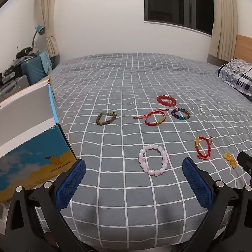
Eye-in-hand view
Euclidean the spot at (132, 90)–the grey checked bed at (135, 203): 44.8cm
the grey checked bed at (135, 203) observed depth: 16.8cm
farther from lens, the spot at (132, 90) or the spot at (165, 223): the spot at (132, 90)
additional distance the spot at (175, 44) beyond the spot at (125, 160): 71.7cm
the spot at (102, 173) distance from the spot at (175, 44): 133.4cm
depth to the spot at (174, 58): 96.7cm
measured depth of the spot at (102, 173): 21.8cm
